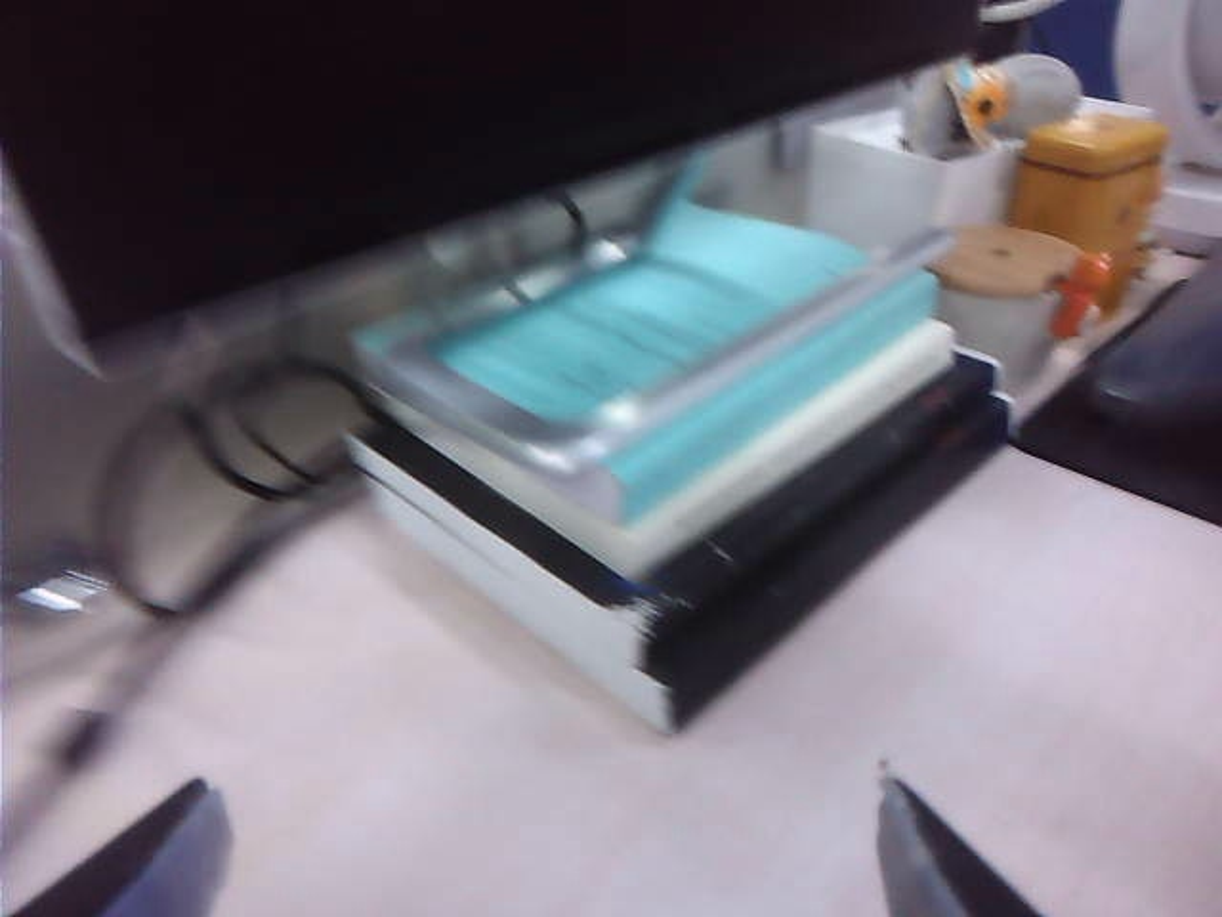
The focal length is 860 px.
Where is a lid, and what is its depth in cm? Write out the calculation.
Position in the image: (1093, 144)
Edge pixels: (1028, 144), (1165, 144)
Apparent size = 1165 - 1028 = 137 px
True size ≈ 8.5 cm
Depth = focal length × true size / apparent size = 860 × 8.5 / 137 = 53.4 cm
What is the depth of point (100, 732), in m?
0.346
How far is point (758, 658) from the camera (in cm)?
36.4
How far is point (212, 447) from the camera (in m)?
0.441
